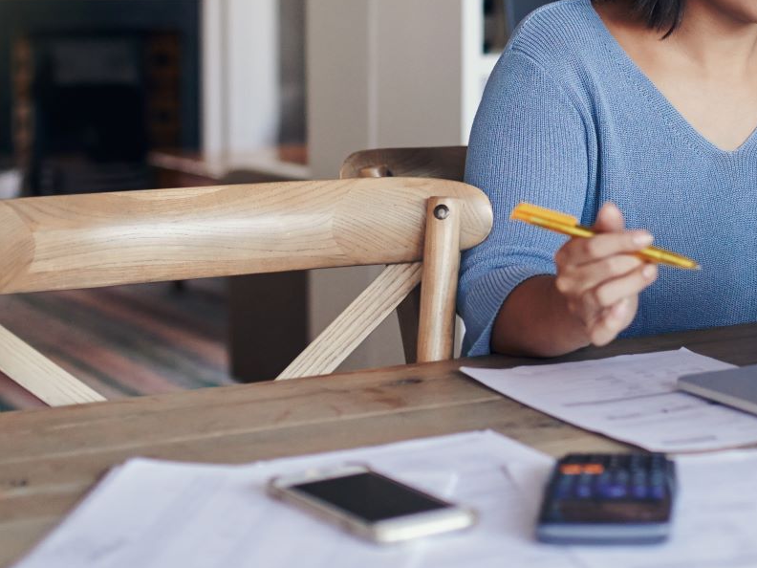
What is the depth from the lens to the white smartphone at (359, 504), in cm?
79.5
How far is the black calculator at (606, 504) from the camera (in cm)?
78.7
